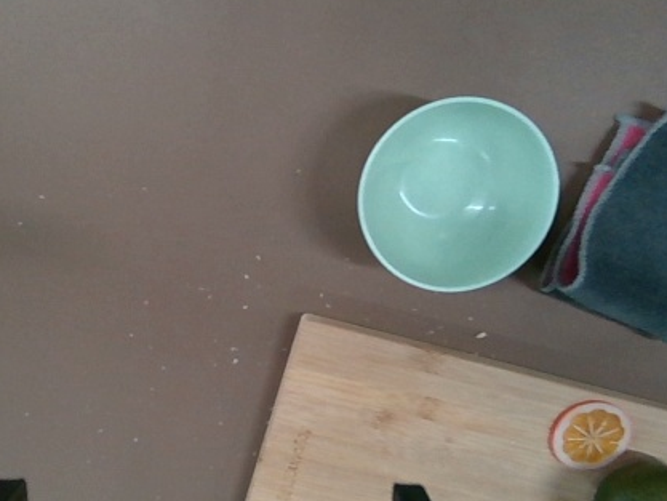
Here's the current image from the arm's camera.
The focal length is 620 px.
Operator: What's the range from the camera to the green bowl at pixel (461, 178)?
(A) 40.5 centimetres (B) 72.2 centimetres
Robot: A
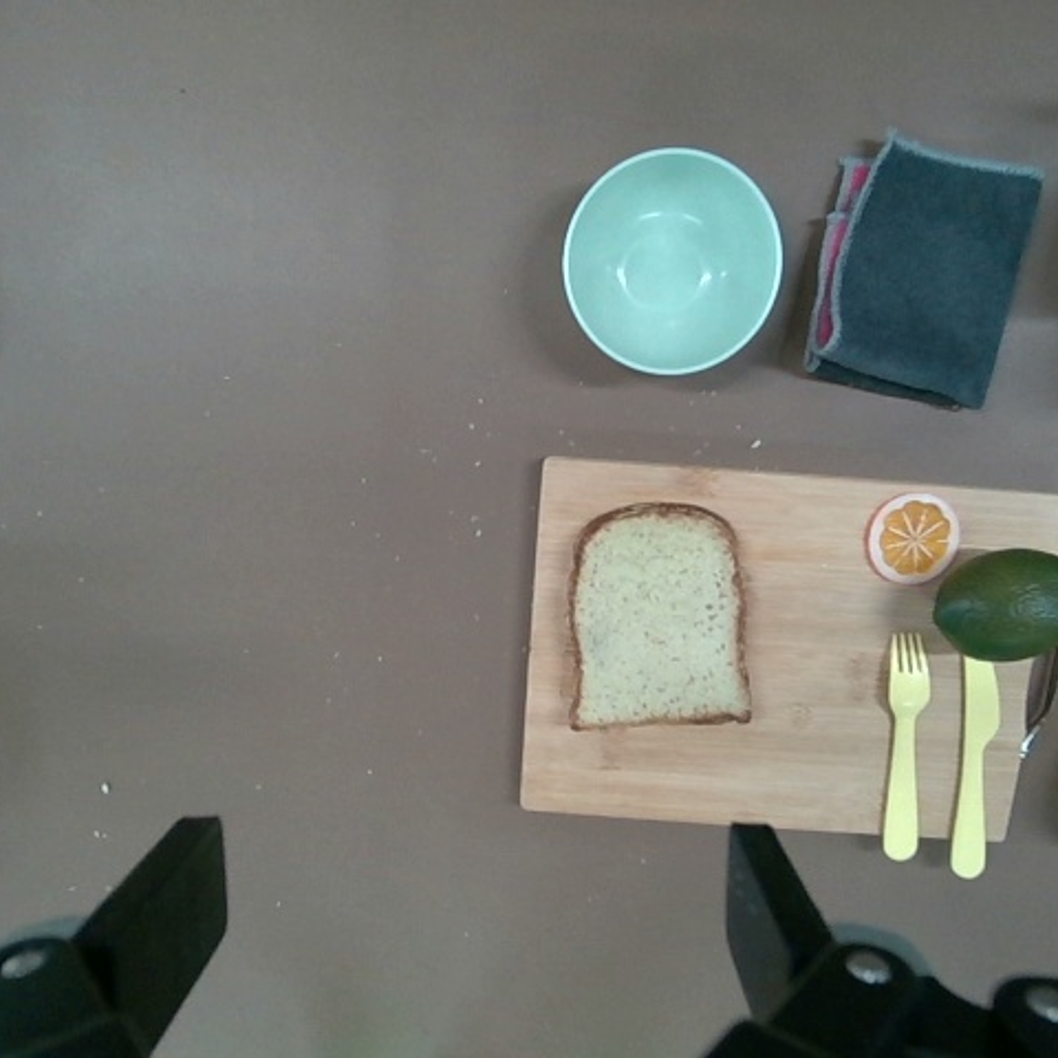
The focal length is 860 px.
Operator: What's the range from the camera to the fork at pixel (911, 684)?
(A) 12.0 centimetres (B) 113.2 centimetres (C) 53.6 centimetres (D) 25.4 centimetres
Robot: C
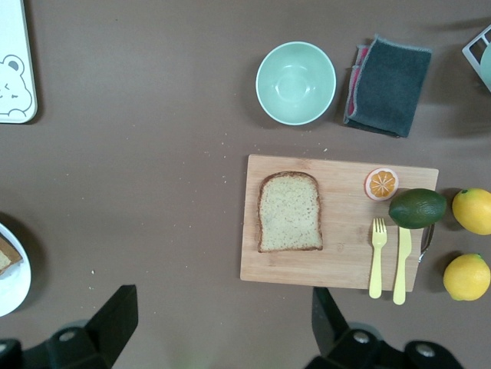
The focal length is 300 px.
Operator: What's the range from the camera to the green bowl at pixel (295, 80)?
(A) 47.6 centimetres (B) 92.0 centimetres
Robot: A
